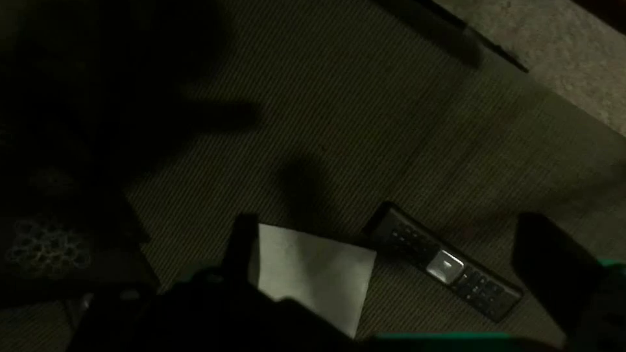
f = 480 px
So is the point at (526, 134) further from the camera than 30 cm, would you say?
Yes
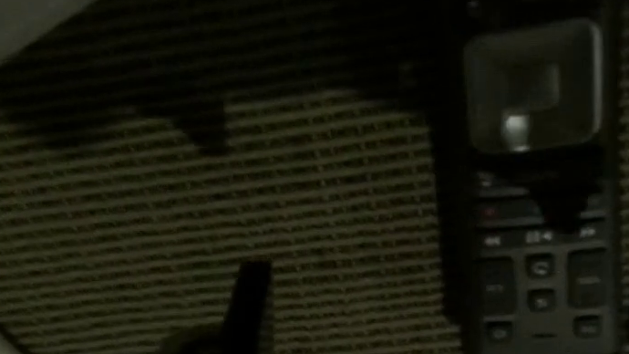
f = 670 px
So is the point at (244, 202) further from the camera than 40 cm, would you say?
No
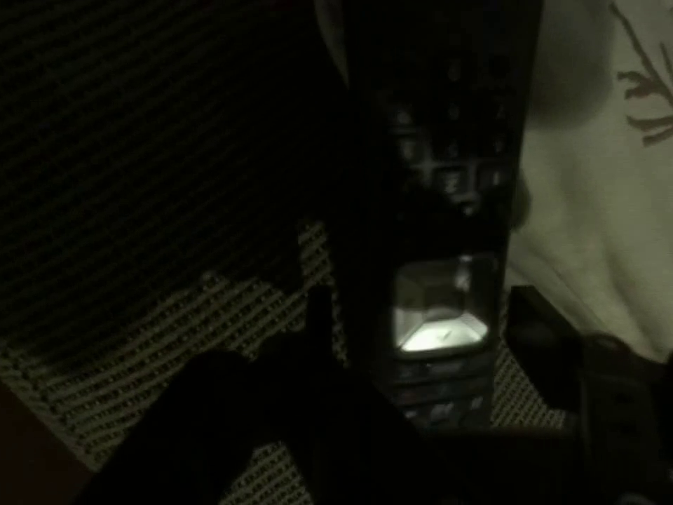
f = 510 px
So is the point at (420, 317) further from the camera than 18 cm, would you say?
No
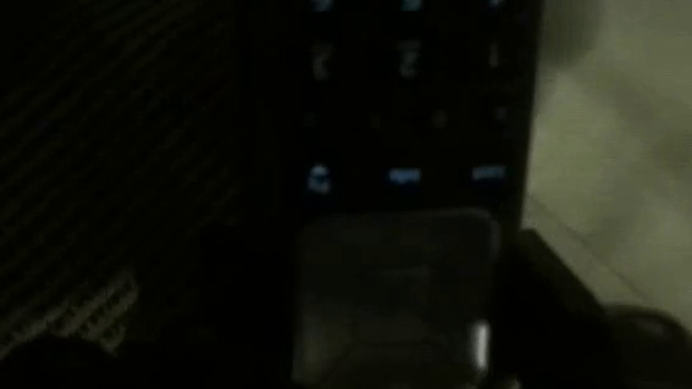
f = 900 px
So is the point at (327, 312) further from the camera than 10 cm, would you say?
Yes
